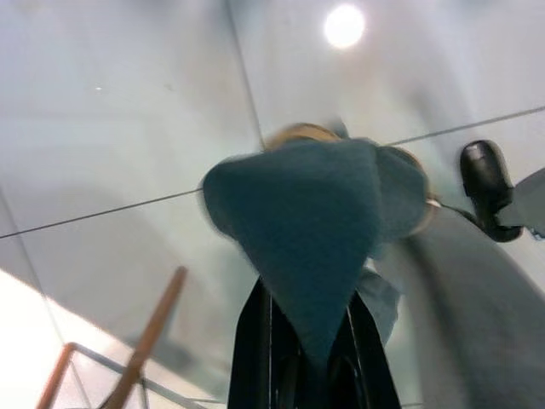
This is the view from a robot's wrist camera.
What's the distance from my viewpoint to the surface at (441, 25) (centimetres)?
Around 58.1 centimeters.

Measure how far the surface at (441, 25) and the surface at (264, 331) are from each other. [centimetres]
It's about 66.7 centimeters.

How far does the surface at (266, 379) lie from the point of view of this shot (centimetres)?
The surface at (266, 379) sits about 6.5 centimeters away.

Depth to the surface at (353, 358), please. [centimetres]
Maybe 6.9 centimeters.

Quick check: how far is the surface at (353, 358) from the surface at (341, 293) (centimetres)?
Approximately 1.3 centimeters.

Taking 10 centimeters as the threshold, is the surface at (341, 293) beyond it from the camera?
No.

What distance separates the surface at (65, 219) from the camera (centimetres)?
Close to 81.8 centimeters.

